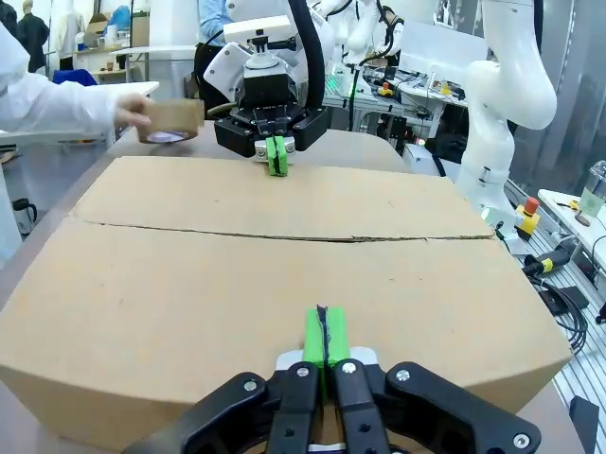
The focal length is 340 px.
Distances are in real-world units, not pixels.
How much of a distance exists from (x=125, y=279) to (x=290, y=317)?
91 mm

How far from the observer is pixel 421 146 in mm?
2188

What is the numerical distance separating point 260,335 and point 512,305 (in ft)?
0.500

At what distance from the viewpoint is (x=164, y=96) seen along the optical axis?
10.751 feet

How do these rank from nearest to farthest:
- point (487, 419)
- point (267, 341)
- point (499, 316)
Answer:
1. point (487, 419)
2. point (267, 341)
3. point (499, 316)

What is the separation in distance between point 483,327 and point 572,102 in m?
3.445

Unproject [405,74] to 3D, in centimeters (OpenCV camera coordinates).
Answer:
(72.5, -110.0, 215.0)

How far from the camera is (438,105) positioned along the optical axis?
2135 mm

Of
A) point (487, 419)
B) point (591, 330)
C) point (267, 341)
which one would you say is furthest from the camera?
point (591, 330)

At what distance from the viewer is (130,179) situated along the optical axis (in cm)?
27.8

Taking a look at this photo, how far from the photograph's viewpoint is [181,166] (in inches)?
12.06

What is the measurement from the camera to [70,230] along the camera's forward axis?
0.195 metres

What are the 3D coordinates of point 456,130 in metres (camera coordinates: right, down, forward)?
(1.164, -0.764, 2.323)

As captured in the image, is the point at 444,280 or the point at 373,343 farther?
the point at 444,280

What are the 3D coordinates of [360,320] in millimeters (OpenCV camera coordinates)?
(29, 44, 166)

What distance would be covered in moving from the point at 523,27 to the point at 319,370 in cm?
66.2

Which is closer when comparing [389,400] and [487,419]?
[487,419]

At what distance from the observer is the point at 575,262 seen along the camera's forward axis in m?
0.720

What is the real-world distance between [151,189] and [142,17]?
3854mm

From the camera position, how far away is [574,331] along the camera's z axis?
497 millimetres

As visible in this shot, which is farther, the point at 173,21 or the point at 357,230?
the point at 173,21

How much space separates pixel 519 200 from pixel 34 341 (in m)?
3.744

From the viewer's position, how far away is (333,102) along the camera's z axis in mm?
2011
